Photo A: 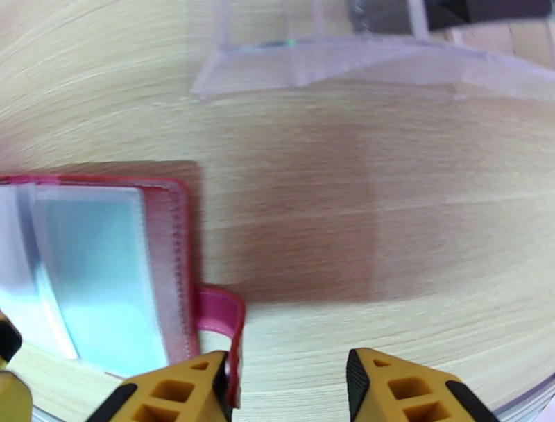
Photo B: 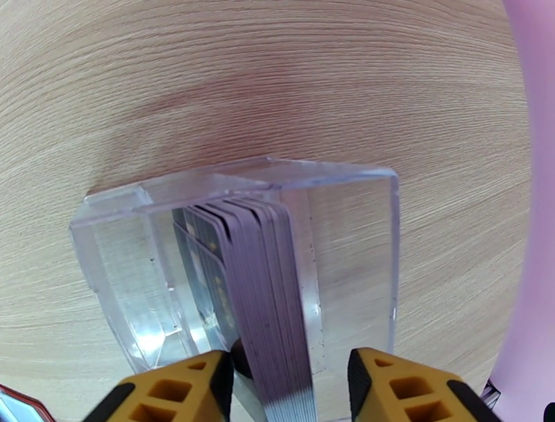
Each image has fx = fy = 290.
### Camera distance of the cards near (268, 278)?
I'd say 7.3 centimetres.

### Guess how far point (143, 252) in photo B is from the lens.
The camera is 12.3 centimetres from point (143, 252) in photo B.

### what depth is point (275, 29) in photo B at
Somewhere near 11.3 centimetres.

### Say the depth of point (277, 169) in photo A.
Point (277, 169) in photo A sits about 9.4 centimetres away.

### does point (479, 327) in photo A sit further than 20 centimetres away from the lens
no

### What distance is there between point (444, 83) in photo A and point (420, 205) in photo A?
I get 4.7 centimetres.

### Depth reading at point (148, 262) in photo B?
12.4 centimetres from the camera.

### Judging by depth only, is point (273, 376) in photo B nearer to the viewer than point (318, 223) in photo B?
yes

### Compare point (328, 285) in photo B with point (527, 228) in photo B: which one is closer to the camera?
Point (328, 285) in photo B is closer.

